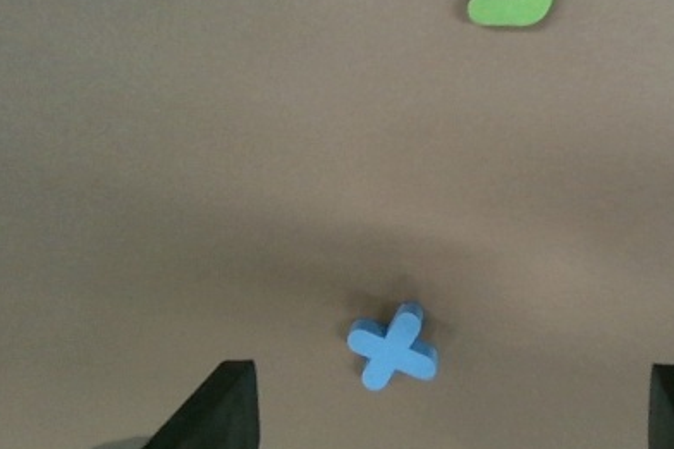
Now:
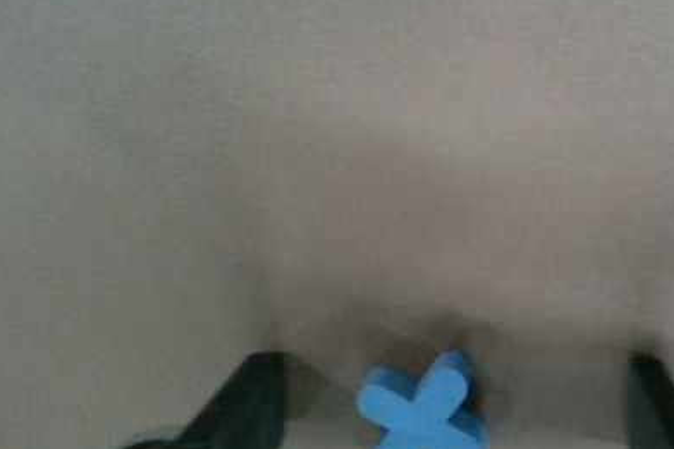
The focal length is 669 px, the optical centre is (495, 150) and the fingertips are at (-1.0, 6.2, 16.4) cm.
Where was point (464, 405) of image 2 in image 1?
[420, 336]
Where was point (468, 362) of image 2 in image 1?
[421, 308]
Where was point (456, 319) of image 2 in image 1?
[409, 280]
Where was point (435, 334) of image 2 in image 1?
[396, 291]
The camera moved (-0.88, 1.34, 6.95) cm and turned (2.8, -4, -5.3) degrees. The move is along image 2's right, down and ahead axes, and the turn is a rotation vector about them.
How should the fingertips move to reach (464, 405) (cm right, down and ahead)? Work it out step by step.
In image 1: (420, 336)
Lens distortion: small
Corrected for the turn = (420, 336) rotated by (-2.8, 4, 5.3) degrees = (448, 365)
Parallax in y = 365 - 405 = -40 px
Pixels from centre = 365 - 150 = 215 px
Depth = (focal length × move down - pixels from centre × move ahead) / parallax = (669 × 1.34 - 215 × 6.95) / (-40) = (896.46 - 1494.25) / (-40) = -597.79 / (-40) = 14.9 cm
Right of the camera = (x - centre x) × depth / focal length = (464 - 495) × 14.9 / 669 = -0.7 cm
Down from the camera = (y - centre y) × depth / focal length = (405 - 150) × 14.9 / 669 = 5.7 cm
From the fingertips = (right, down, depth) - fingertips = (-0.7, 5.7, 14.9) - (-1.0, 6.2, 16.4) = (0.3, -0.5, -1.5) cm
Between the fingers? yes
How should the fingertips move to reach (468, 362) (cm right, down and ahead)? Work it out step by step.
In image 1: (421, 308)
Lens distortion: small
Corrected for the turn = (421, 308) rotated by (-2.8, 4, 5.3) degrees = (451, 336)
Parallax in y = 336 - 362 = -26 px
Pixels from centre = 336 - 150 = 186 px
Depth = (focal length × move down - pixels from centre × move ahead) / parallax = (669 × 1.34 - 186 × 6.95) / (-26) = (896.46 - 1292.7) / (-26) = -396.24 / (-26) = 15.2 cm
Right of the camera = (x - centre x) × depth / focal length = (468 - 495) × 15.2 / 669 = -0.6 cm
Down from the camera = (y - centre y) × depth / focal length = (362 - 150) × 15.2 / 669 = 4.8 cm
From the fingertips = (right, down, depth) - fingertips = (-0.6, 4.8, 15.2) - (-1.0, 6.2, 16.4) = (0.4, -1.4, -1.2) cm
Between the fingers? maybe
